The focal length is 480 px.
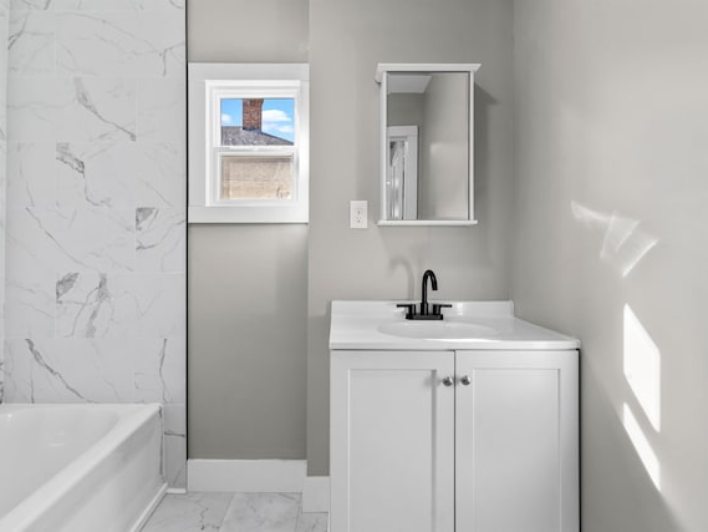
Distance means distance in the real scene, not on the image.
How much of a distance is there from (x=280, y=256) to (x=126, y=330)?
2.72ft

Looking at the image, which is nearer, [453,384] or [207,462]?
[453,384]

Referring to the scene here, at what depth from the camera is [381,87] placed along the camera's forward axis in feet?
6.64

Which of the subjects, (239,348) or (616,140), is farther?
(239,348)

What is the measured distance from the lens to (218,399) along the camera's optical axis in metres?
2.31

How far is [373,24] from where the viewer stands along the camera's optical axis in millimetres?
2080

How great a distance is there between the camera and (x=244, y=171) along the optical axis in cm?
238

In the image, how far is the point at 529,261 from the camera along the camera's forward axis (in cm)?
192

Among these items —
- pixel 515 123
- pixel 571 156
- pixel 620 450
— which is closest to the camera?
pixel 620 450

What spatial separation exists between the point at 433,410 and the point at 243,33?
1.93 meters

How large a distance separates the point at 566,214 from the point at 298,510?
1656 millimetres

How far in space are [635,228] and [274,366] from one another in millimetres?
1654

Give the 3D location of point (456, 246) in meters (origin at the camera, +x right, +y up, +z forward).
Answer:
(0.45, 0.09, 2.11)

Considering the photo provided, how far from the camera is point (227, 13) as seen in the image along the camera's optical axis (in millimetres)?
2283

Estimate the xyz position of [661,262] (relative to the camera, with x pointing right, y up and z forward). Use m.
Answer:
(0.74, 0.01, 1.16)

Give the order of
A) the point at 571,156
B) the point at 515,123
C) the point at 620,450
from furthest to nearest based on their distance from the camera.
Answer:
the point at 515,123 → the point at 571,156 → the point at 620,450

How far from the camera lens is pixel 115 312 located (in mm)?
2279

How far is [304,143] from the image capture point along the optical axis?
90.8 inches

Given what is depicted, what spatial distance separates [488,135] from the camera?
6.90 feet

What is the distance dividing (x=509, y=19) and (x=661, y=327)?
1548mm

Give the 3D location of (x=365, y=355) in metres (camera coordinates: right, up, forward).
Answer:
(0.03, -0.28, 1.49)

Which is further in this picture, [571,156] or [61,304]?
[61,304]

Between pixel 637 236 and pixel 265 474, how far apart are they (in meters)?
1.90
